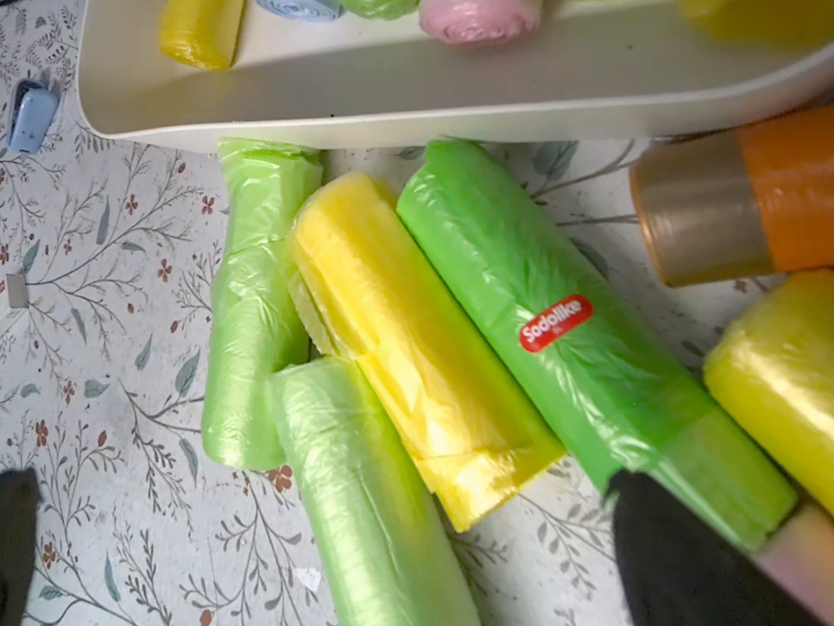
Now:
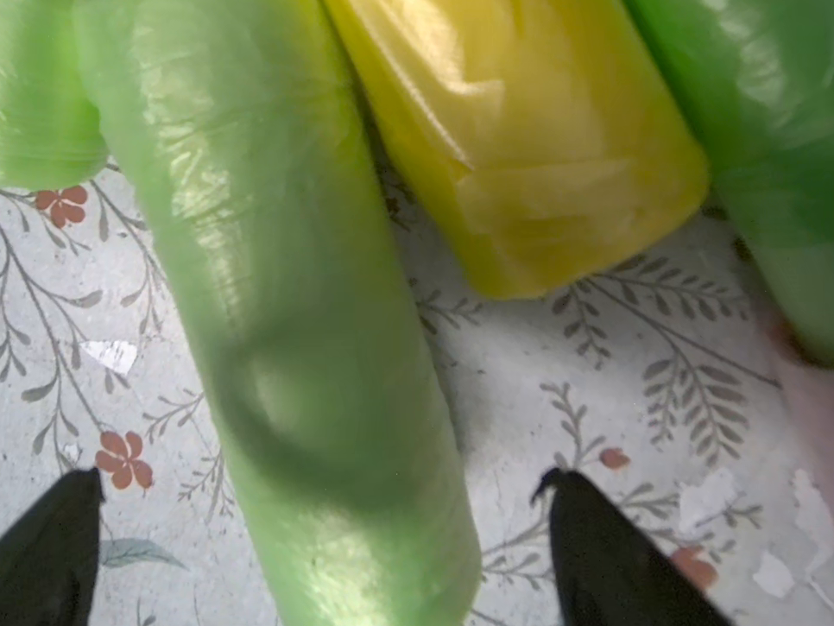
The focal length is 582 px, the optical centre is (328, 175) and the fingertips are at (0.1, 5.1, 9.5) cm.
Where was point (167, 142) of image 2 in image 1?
[300, 446]
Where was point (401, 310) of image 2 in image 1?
[430, 538]
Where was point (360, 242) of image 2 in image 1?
[397, 497]
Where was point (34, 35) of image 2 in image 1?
[255, 397]
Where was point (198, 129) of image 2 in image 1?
[311, 439]
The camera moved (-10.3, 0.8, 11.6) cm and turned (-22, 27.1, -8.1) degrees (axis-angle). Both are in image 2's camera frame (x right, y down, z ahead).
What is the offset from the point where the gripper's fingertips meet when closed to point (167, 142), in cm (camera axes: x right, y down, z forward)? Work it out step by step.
Same point in image 1: (300, 446)
Lens distortion: small
Corrected for the turn = (300, 446) rotated by (22, -27.1, 8.1) degrees = (-16, 196)
Parallax in x = -16 - 167 = -183 px
Pixels from centre = -16 - 328 = -344 px
Depth = (focal length * move right - pixels from centre * move ahead) / parallax = (582 * (-10.3) - (-344) * 11.6) / (-183) = (-5994.6 - (-3990.4)) / (-183) = -2004.2 / (-183) = 11.0 cm
Right of the camera = (x - centre x) * depth / focal length = (167 - 328) * 11.0 / 582 = -3.0 cm
Down from the camera = (y - centre y) * depth / focal length = (142 - 175) * 11.0 / 582 = -0.6 cm
From the fingertips = (right, down, depth) - fingertips = (-3.0, -0.6, 11.0) - (0.1, 5.1, 9.5) = (-3.1, -5.7, 1.5) cm
Between the fingers? no
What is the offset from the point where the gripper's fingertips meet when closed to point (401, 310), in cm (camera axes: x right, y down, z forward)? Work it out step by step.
Same point in image 1: (430, 538)
Lens distortion: small
Corrected for the turn = (430, 538) rotated by (22, -27.1, 8.1) degrees = (118, 275)
Parallax in x = 118 - 401 = -283 px
Pixels from centre = 118 - 328 = -210 px
Depth = (focal length * move right - pixels from centre * move ahead) / parallax = (582 * (-10.3) - (-210) * 11.6) / (-283) = (-5994.6 - (-2436)) / (-283) = -3558.6 / (-283) = 12.6 cm
Right of the camera: about 1.6 cm
Down from the camera: about 2.7 cm
From the fingertips = (right, down, depth) - fingertips = (1.6, 2.7, 12.6) - (0.1, 5.1, 9.5) = (1.5, -2.4, 3.1) cm
Between the fingers? no
